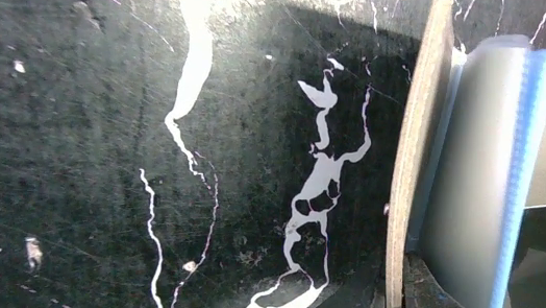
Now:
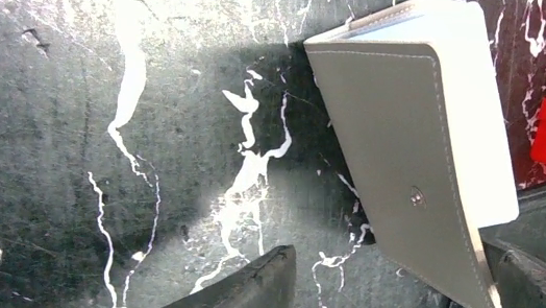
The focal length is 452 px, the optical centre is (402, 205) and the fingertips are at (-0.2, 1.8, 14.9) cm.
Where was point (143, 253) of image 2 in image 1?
[195, 263]
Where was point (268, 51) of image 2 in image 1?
[353, 37]
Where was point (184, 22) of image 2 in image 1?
out of view
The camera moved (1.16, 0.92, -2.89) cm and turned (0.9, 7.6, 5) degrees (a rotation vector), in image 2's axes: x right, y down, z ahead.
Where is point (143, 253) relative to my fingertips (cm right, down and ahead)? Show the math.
Match in image 1: (195, 263)
Lens distortion: small
With the camera's turn undone = (195, 263) rotated by (-0.9, -7.6, -5) degrees = (124, 297)
Disparity in y = 297 - 253 = 44 px
Pixels from centre = 297 - 205 = 92 px
Depth = (focal length · move down - pixels from centre · move ahead) / disparity = (452 · 0.92 - 92 · (-2.89)) / 44 = (415.84 - (-265.88)) / 44 = 681.72 / 44 = 15.5 cm
Right of the camera = (x - centre x) · depth / focal length = (143 - 402) · 15.5 / 452 = -8.9 cm
Down from the camera = (y - centre y) · depth / focal length = (253 - 205) · 15.5 / 452 = 1.6 cm
From the fingertips = (right, down, depth) - fingertips = (-8.9, 1.6, 15.5) - (-0.2, 1.8, 14.9) = (-8.7, -0.2, 0.6) cm
Is that point where the fingertips would close? no
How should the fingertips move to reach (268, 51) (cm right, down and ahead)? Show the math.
Match in image 1: (353, 37)
Lens distortion: small
With the camera's turn undone = (353, 37) rotated by (-0.9, -7.6, -5) degrees = (277, 48)
Disparity in x = 277 - 268 = 9 px, too small to triangulate
Estimated depth ≈ 16.5 cm
Right of the camera = (x - centre x) · depth / focal length = (268 - 402) · 16.5 / 452 = -4.9 cm
Down from the camera = (y - centre y) · depth / focal length = (51 - 205) · 16.5 / 452 = -5.6 cm
From the fingertips = (right, down, depth) - fingertips = (-4.9, -5.6, 16.5) - (-0.2, 1.8, 14.9) = (-4.7, -7.4, 1.6) cm
Is that point where the fingertips would close? no
